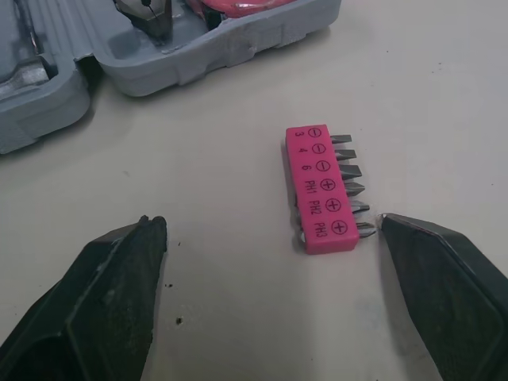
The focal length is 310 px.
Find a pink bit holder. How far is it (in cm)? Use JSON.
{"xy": [318, 191], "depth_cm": 10.0}
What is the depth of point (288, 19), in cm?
13.6
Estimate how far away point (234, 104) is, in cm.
13.4
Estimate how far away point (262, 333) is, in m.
0.087
